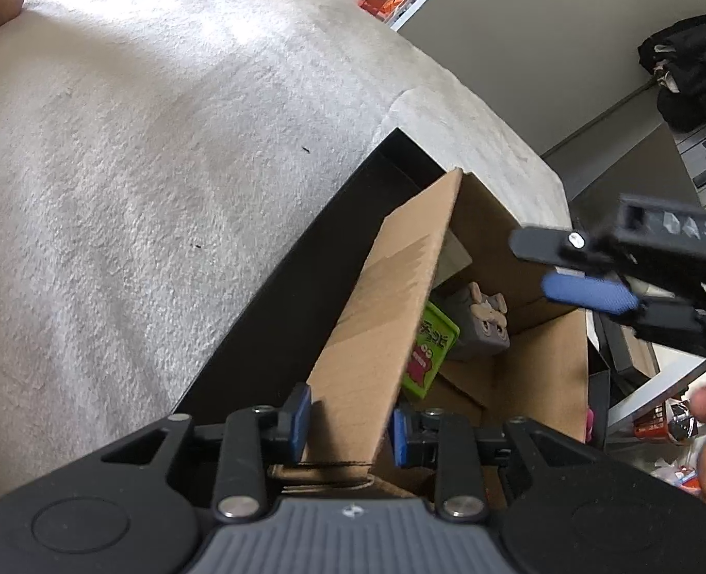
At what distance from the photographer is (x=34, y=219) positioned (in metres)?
0.156

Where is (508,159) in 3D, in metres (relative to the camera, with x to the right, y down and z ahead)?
(0.268, -0.223, 0.602)

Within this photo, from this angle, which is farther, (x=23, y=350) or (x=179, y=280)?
(x=179, y=280)

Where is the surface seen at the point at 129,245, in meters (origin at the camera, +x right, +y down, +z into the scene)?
(-0.124, -0.024, 0.187)

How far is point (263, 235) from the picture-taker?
9.56 inches

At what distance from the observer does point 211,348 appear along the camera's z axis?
19.0 cm

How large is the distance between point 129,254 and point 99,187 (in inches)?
1.95

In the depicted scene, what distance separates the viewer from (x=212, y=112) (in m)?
0.263

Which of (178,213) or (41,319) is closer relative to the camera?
(41,319)

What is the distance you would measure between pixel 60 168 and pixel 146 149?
61 millimetres

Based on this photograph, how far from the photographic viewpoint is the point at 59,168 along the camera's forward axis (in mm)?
174

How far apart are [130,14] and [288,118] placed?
21.1 cm

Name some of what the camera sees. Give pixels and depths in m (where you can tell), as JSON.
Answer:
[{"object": "black tray", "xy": [300, 262], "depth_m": 0.240}, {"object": "green box", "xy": [429, 350], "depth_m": 0.223}, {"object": "open cardboard box", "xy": [388, 319]}]

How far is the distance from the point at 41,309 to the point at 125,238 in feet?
0.209

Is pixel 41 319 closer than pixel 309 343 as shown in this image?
Yes

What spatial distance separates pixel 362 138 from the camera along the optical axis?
36.1 centimetres

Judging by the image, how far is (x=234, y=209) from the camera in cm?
23.9

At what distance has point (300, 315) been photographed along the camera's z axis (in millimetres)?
223
